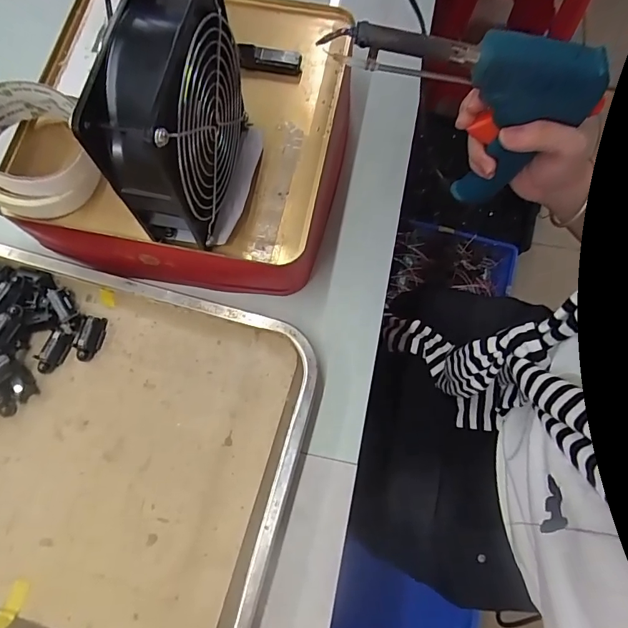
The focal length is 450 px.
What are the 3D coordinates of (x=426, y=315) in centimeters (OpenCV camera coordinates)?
(13.3, 0.2, 53.1)

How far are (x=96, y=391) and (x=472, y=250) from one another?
93.5 centimetres

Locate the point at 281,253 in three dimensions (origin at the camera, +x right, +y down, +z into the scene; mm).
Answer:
(-23, -42, 312)

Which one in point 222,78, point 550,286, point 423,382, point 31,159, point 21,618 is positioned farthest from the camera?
point 550,286

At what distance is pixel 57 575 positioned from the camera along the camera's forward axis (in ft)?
1.017

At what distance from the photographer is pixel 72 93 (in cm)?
35.3

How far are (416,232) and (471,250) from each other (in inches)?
5.41

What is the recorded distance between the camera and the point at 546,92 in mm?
293

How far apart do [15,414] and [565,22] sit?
4.150 feet

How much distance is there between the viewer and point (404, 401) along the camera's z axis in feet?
1.659

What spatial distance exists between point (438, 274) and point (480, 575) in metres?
0.739

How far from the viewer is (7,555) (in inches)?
12.34

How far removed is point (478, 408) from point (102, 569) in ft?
1.182

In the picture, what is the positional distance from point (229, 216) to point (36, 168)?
0.590 ft

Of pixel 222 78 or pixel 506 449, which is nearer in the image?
pixel 222 78

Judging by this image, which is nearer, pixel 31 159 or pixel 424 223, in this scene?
pixel 31 159

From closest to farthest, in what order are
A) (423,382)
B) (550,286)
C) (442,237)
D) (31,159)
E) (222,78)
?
(222,78), (31,159), (423,382), (442,237), (550,286)

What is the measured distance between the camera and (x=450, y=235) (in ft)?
3.608

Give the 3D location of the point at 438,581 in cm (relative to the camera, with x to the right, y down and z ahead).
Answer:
(12.8, 27.6, 46.1)

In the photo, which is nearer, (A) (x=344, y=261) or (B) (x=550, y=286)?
(A) (x=344, y=261)

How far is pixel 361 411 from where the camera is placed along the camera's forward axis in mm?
348

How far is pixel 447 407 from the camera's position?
48.3 cm

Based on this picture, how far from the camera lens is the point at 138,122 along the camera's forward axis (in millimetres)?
223
